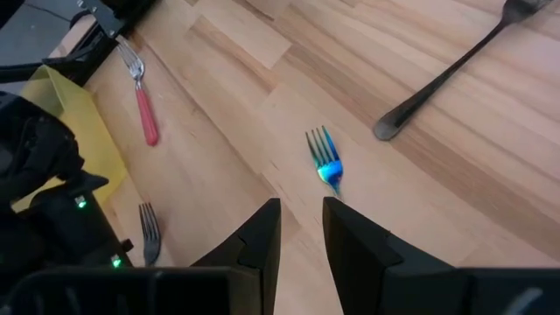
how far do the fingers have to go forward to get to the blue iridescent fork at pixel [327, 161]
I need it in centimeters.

Roughly 15.8 cm ahead of the tips.

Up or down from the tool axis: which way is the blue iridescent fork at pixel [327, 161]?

For pointing at the blue iridescent fork at pixel [327, 161], the required vertical shift in the end effector's frame is down.

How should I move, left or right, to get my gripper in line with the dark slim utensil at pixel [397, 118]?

Right, as far as I can tell.

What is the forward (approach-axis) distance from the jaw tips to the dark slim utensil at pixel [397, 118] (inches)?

Around 6.2 in forward.

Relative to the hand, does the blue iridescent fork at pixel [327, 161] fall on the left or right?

It's right for the blue iridescent fork at pixel [327, 161].

